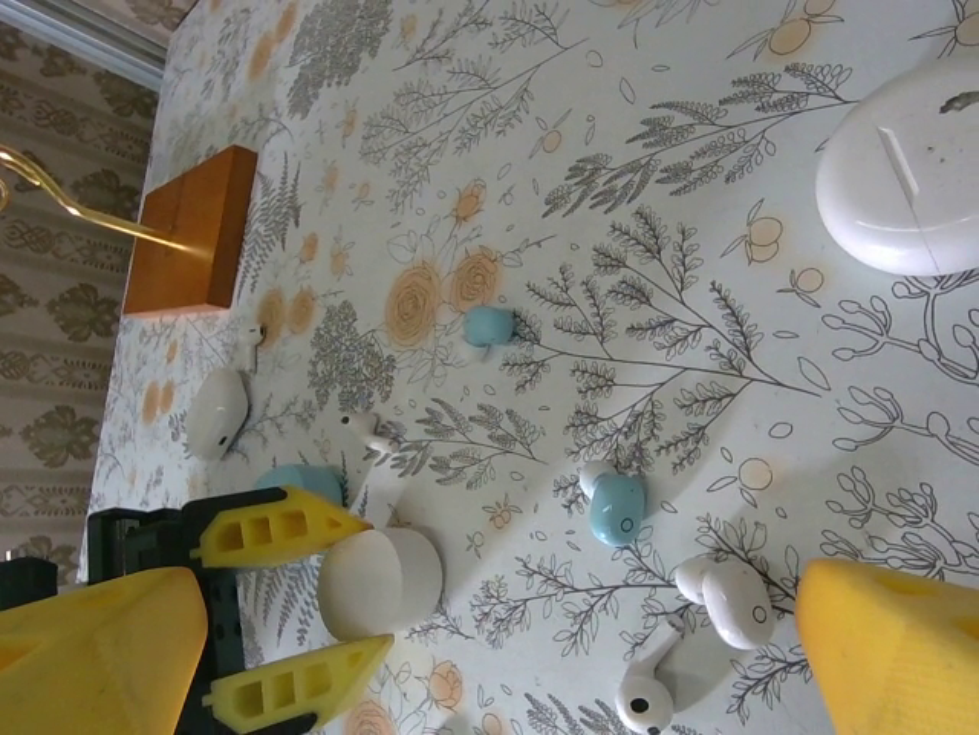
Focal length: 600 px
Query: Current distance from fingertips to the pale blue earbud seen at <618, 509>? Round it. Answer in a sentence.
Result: The gap from the gripper tips to the pale blue earbud seen at <618, 509> is around 9 cm.
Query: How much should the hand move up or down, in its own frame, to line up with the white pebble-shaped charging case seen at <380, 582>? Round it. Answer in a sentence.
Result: The TCP, moving up or down in the tool frame to center on the white pebble-shaped charging case seen at <380, 582>, needs to go 10 cm down.
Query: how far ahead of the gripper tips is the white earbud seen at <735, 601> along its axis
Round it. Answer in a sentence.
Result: The along-axis distance from the fingertips to the white earbud seen at <735, 601> works out to 4 cm.
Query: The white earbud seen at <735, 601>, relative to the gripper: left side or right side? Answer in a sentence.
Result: With respect to the fingers, the white earbud seen at <735, 601> is located on the right.
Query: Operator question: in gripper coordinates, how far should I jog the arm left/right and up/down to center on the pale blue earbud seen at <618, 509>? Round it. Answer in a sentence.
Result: The in-plane displacement from the gripper axis to the pale blue earbud seen at <618, 509> amounts to 4 cm right and 4 cm down.
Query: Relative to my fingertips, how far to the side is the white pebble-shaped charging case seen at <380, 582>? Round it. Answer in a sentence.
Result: Laterally, the white pebble-shaped charging case seen at <380, 582> lies away from the gripper tips by 4 cm left.
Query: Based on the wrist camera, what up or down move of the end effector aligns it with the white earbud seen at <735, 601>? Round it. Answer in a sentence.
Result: The vertical component of the white earbud seen at <735, 601>'s offset from the gripper axis, in the wrist image, is 4 cm down.
